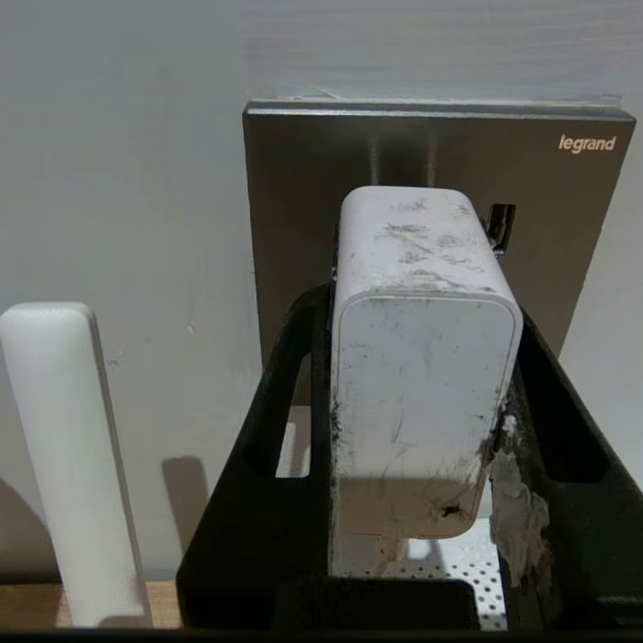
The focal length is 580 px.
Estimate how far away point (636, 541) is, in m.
0.070
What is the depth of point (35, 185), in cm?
13.9
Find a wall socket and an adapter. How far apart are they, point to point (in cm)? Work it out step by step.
Wall socket: pixel (438, 178), depth: about 13.1 cm
Adapter: pixel (421, 357), depth: about 9.2 cm
Offset across the image: about 4.0 cm
Depth offset = 13.1 - 9.2 = 3.9 cm
Total distance = sqrt(offset across the image^2 + depth offset^2) = sqrt(4.0^2 + 3.9^2) = 5.6 cm
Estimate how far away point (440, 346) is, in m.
0.092
